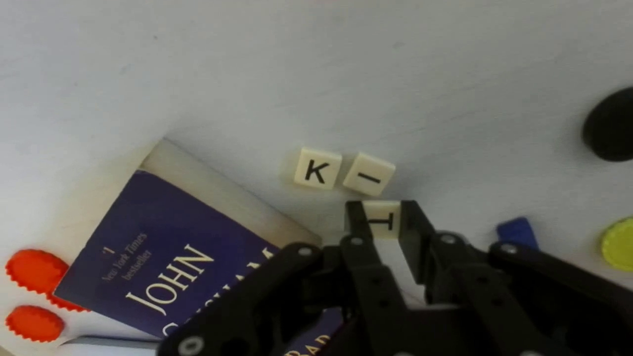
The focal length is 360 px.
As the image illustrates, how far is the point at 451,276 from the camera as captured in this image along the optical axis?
103mm

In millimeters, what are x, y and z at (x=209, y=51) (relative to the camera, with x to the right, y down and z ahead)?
(-41, -49, 137)

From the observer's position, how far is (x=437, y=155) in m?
0.16

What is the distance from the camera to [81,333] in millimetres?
243

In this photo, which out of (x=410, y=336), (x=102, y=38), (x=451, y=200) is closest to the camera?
(x=410, y=336)

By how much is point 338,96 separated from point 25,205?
0.543ft

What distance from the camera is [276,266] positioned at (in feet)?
0.37

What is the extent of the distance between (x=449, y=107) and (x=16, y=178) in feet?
0.66

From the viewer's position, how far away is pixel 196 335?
0.08m

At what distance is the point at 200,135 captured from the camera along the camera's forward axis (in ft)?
0.52

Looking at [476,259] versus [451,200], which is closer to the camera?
[476,259]

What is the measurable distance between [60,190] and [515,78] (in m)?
0.21

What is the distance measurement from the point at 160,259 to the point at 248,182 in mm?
52

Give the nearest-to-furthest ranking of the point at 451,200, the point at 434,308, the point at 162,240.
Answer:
the point at 434,308 < the point at 162,240 < the point at 451,200

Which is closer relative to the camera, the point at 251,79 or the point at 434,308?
the point at 434,308

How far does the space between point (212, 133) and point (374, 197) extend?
0.264 feet

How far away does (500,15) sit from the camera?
0.421ft

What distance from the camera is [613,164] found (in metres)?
0.16

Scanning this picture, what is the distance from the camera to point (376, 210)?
167 mm

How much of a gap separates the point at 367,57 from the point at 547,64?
6.8cm

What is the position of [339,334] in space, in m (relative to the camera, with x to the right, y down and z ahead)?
(0.005, 0.037, 0.088)

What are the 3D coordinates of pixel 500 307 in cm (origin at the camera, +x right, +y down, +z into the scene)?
(4.3, 3.0, 8.7)

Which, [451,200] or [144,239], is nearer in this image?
[144,239]
